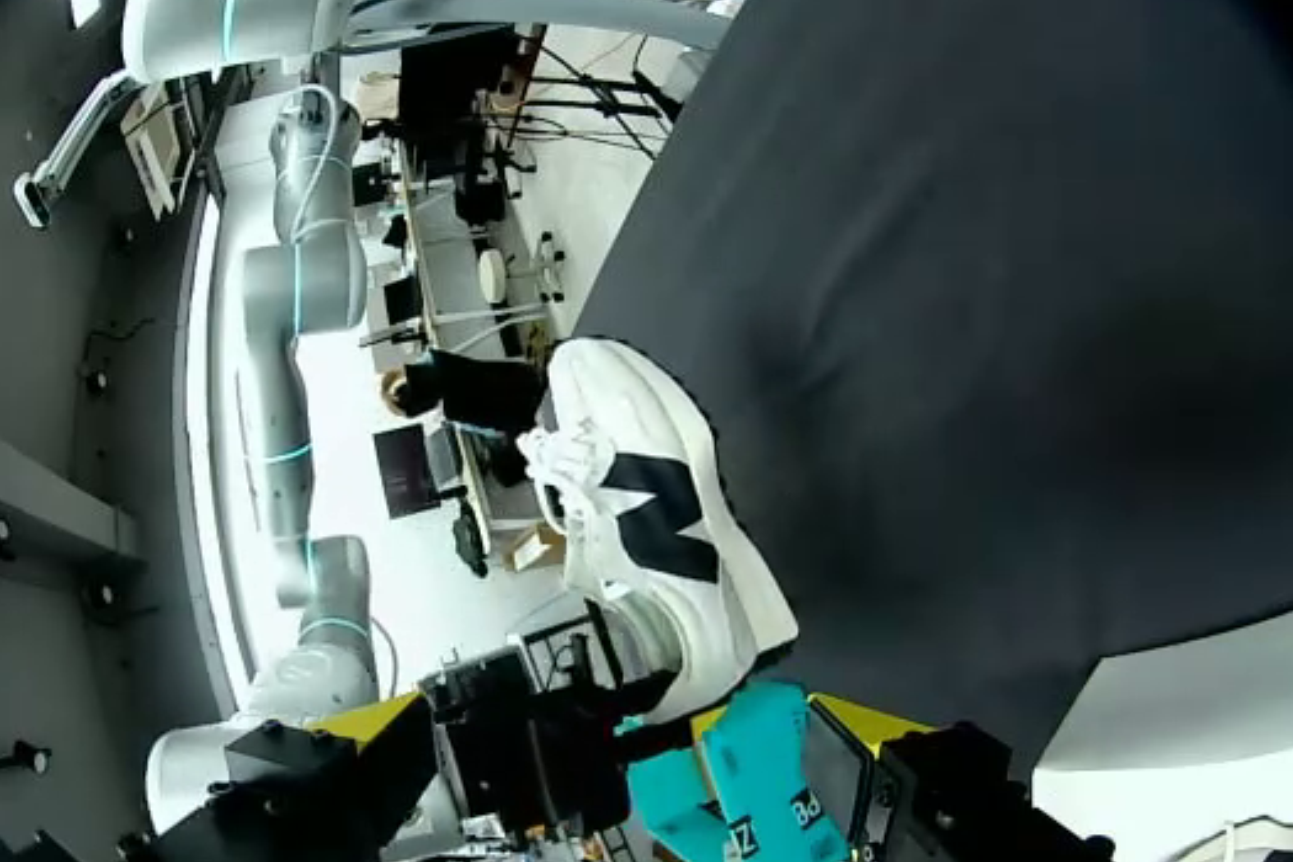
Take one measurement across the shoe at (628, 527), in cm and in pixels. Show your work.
Real size: about 12.1 cm
Endpoints: (567, 555), (720, 487)
Size in the image = sqrt((720 - 567)^2 + (555 - 487)^2) = 167 px
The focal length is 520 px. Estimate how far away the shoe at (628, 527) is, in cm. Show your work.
Distance = focal length * real size / size in the image = 520 * 12.1 / 167 = 37.7 cm
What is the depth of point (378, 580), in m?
3.122
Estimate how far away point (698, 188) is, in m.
0.517
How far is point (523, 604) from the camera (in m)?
3.398
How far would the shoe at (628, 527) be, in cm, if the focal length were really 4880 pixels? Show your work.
Distance = focal length * real size / size in the image = 4880 * 12.1 / 167 = 353.6 cm
